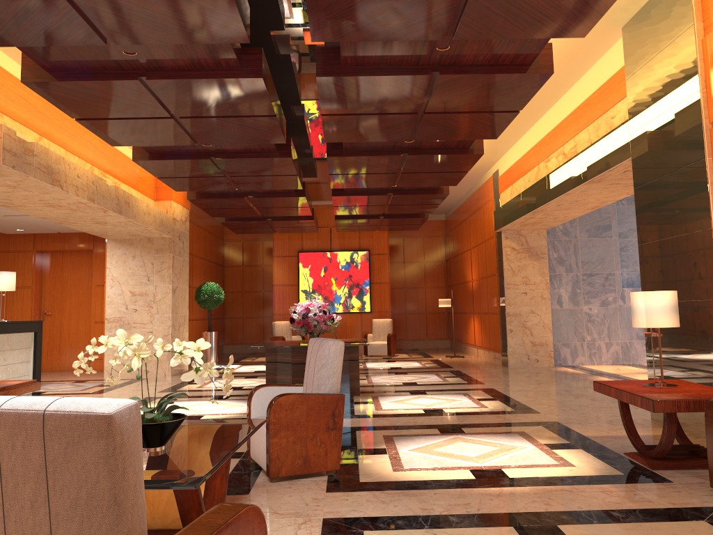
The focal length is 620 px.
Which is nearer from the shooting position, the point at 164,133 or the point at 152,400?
the point at 164,133

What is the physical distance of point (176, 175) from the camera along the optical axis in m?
9.32

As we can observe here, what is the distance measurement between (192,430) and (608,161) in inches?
221

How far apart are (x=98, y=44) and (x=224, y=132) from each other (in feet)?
8.05

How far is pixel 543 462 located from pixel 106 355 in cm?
976

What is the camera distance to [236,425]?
12.4 ft

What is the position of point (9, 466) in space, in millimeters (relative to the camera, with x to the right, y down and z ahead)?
(-865, 557, 1538)

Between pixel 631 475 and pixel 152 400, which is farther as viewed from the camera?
pixel 152 400

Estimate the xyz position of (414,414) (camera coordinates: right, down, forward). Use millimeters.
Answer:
(655, 1936, 6948)

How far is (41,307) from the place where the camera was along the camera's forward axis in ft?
45.4

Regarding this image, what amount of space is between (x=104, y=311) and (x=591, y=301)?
977cm

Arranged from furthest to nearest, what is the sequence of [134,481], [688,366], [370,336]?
1. [370,336]
2. [688,366]
3. [134,481]

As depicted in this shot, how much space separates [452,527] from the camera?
131 inches

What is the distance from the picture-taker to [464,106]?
21.3ft

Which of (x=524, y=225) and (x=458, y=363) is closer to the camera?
(x=524, y=225)

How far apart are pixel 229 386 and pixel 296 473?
55.7 inches

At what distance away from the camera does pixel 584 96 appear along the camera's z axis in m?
8.08

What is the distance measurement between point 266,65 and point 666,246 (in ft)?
13.7

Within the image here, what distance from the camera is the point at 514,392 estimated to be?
8591 mm

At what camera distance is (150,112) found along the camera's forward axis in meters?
6.43

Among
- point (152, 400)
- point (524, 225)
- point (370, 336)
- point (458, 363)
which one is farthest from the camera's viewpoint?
point (370, 336)

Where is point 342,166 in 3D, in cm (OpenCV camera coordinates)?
(-21, -111, 903)

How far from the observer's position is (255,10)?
6134 millimetres
